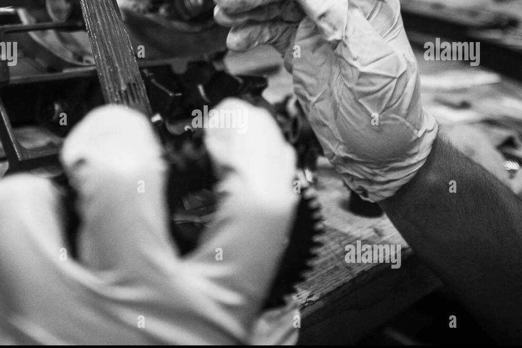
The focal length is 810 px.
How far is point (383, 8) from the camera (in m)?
0.605
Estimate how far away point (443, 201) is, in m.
0.593
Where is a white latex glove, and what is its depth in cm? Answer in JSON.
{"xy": [132, 243], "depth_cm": 38.4}
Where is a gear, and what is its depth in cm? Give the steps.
Position in the image: (297, 248)
Edges: (277, 307), (315, 193)
Span in pixels = sqrt((315 - 277)**2 + (307 - 193)**2) = 120 px
True span ~ 6.5 cm
Distance = focal length * true span / span in pixels = 810 * 6.5 / 120 = 43.9 cm
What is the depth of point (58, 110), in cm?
66.9
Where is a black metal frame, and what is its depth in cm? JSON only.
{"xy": [32, 37], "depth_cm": 68.3}
